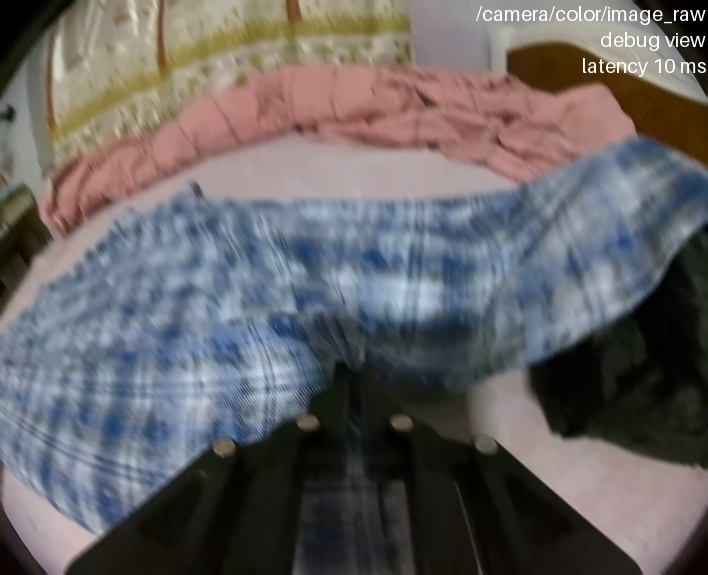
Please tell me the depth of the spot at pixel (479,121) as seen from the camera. About 35.6 centimeters from the camera.
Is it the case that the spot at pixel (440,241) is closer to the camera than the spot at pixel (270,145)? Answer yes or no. Yes
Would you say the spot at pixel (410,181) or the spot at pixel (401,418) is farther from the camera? It would be the spot at pixel (410,181).
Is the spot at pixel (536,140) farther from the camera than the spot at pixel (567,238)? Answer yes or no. Yes
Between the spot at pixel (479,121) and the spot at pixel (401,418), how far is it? Roughly 48.4 centimeters.
